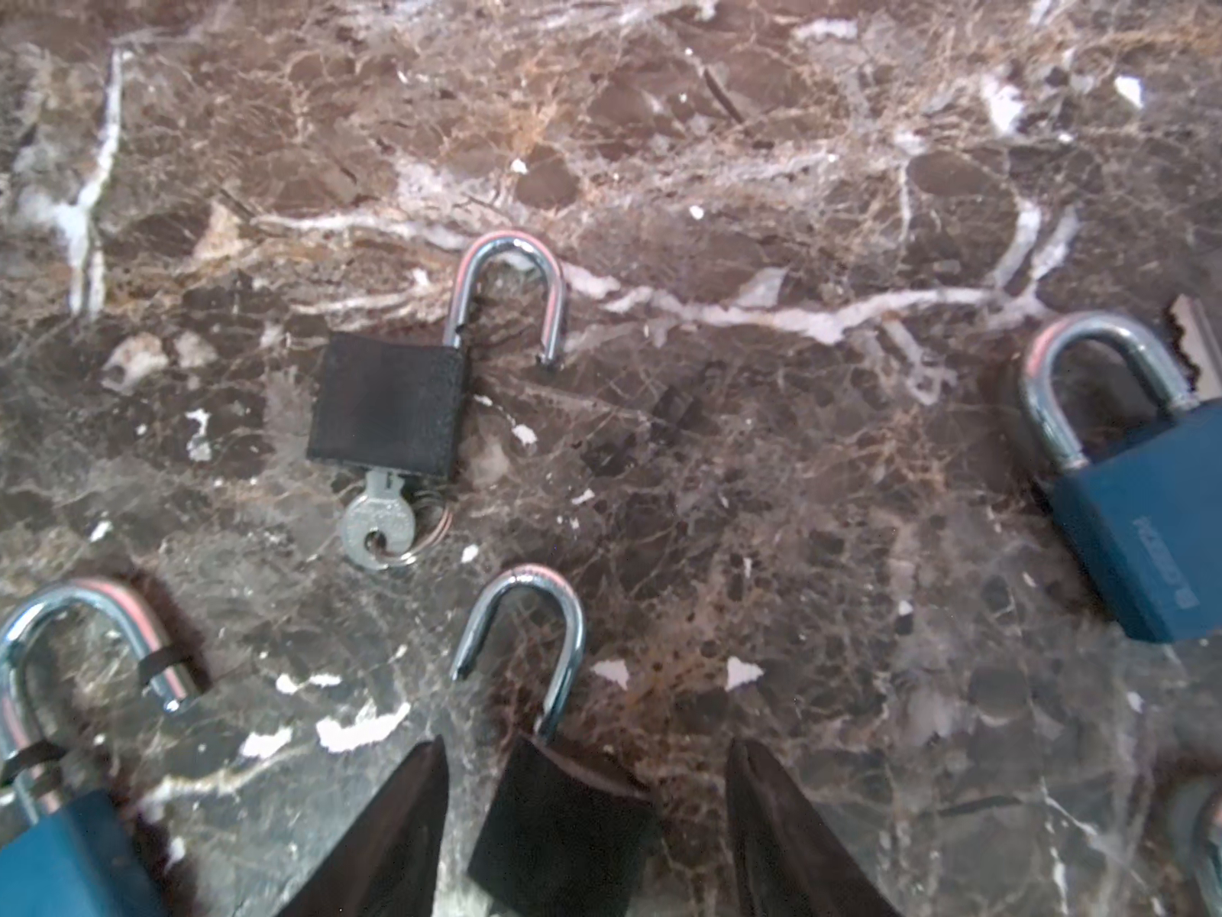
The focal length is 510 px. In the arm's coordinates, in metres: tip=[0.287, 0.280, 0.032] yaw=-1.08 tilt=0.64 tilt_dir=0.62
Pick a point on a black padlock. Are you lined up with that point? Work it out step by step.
Black padlock: at (564, 834)
Where the gripper would land, going straight down: (581, 751)
Error right in the image ≈ -0.004 m
Error up in the image ≈ -0.014 m
Image right, in the arm's axes = (cos(yaw), sin(yaw)) = (cos(-1.08), sin(-1.08)) = (0.471, -0.882)
Image up, in the arm's axes = (-sin(yaw), cos(yaw)) = (0.882, 0.471)
Move = error right * image right + error up * image up = -0.004 * (0.471, -0.882) + (-0.014) * (0.882, 0.471) = (-0.014, -0.003) m
Goal = tip + move = (0.287, 0.280) + (-0.014, -0.003) = (0.273, 0.277) m
Distance to move = sqrt((-0.014)^2 + (-0.003)^2) = 0.014 m
Lined up (within 0.02 m)? 0.014 < 0.02, so yes
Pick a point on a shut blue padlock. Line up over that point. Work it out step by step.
Shut blue padlock: at (1190, 517)
Where the gripper would land, going straight down: (581, 751)
Error right in the image ≈ 0.118 m
Error up in the image ≈ 0.042 m
Image right, in the arm's axes = (cos(yaw), sin(yaw)) = (cos(-1.08), sin(-1.08)) = (0.471, -0.882)
Image up, in the arm's axes = (-sin(yaw), cos(yaw)) = (0.882, 0.471)
Move = error right * image right + error up * image up = 0.118 * (0.471, -0.882) + 0.042 * (0.882, 0.471) = (0.093, -0.084) m
Goal = tip + move = (0.287, 0.280) + (0.093, -0.084) = (0.380, 0.196) m
Distance to move = sqrt(0.093^2 + (-0.084)^2) = 0.125 m
Already lined up (within 0.02 m)? 0.125 >= 0.02, so no
